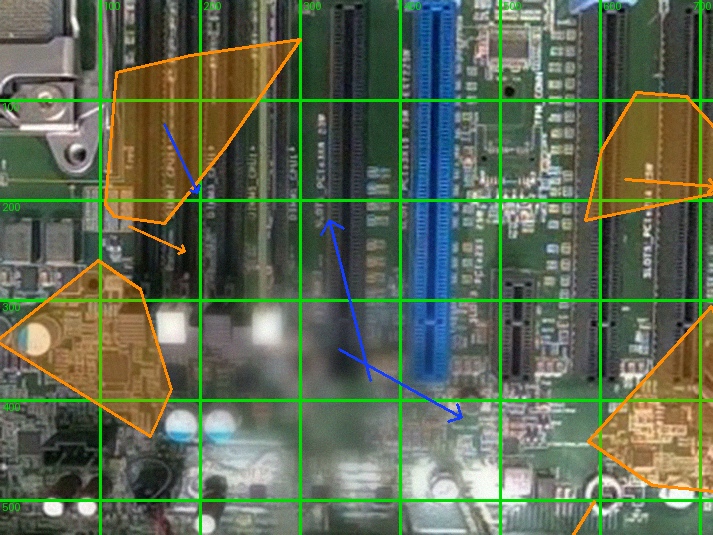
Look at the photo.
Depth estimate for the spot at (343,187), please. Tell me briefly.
It's about 197 mm away.
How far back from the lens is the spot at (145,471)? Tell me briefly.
Close to 201 mm.
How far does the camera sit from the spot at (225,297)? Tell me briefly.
190 mm from the camera.
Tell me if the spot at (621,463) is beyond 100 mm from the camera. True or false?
true
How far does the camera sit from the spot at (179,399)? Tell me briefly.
Estimated at 203 mm.
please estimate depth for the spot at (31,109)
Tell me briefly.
It's 188 mm away.
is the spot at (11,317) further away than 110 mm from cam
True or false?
true
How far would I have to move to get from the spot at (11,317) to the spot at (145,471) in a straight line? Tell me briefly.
Roughly 52 mm in a straight line.
